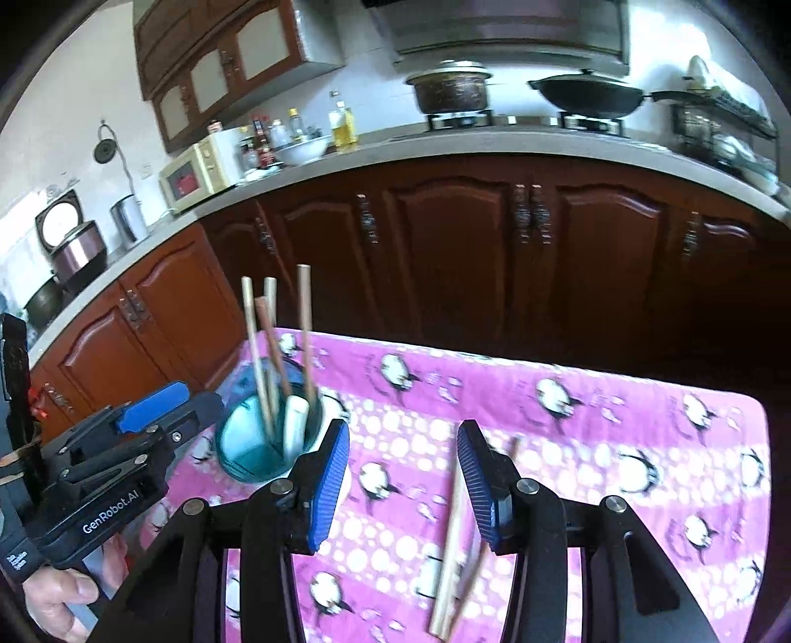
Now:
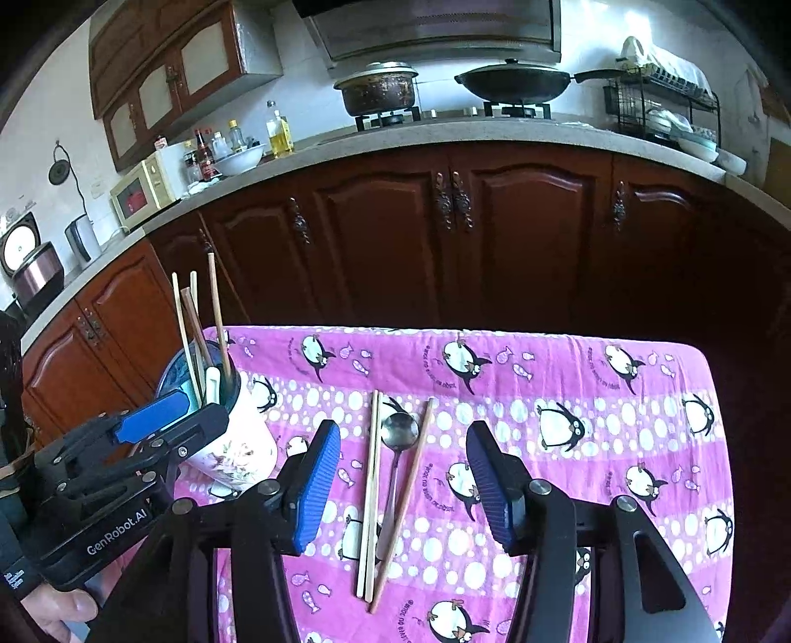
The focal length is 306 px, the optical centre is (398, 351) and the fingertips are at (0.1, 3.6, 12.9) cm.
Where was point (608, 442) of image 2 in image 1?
[676, 492]
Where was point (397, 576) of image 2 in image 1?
[473, 616]
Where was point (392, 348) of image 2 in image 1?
[483, 379]
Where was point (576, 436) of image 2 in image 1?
[650, 483]
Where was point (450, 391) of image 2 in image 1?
[540, 430]
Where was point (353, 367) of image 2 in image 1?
[439, 394]
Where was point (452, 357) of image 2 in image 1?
[545, 395]
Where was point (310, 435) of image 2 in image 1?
[385, 461]
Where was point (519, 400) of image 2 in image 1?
[604, 444]
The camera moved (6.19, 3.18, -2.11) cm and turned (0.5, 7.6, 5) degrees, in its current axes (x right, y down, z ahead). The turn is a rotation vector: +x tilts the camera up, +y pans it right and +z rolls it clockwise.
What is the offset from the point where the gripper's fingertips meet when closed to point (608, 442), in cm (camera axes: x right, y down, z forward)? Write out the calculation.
Same point in image 1: (676, 492)
Lens distortion: too large to triangulate
Depth by eye ≈ 25.6 cm
Right of the camera ≈ 22.2 cm
Down from the camera ≈ 9.6 cm
Offset = (right, down, depth) - fingertips = (22.2, 9.6, 25.6) - (0.1, 3.6, 12.9) = (22.1, 6.0, 12.7) cm
Between the fingers? no
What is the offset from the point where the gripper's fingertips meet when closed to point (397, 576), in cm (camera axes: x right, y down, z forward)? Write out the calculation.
Same point in image 1: (473, 616)
Lens distortion: too large to triangulate
Depth by eye ≈ 21.7 cm
Right of the camera ≈ -0.1 cm
Down from the camera ≈ 19.9 cm
Offset = (right, down, depth) - fingertips = (-0.1, 19.9, 21.7) - (0.1, 3.6, 12.9) = (-0.2, 16.3, 8.8) cm
Between the fingers? no
